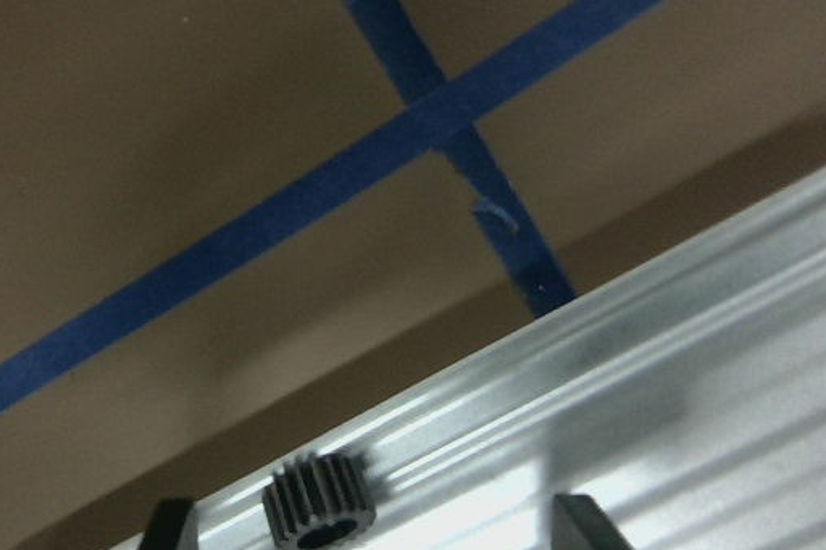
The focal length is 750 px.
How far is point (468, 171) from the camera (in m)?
0.158
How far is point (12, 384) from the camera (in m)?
0.177
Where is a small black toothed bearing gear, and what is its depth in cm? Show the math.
Location: (318, 504)
Edges: (268, 518), (365, 486)
Apparent size = √((365 - 268)² + (518 - 486)²) = 102 px
Real size ≈ 2.0 cm
Depth = focal length × real size / apparent size = 750 × 2.0 / 102 = 14.7 cm
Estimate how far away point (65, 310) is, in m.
0.174
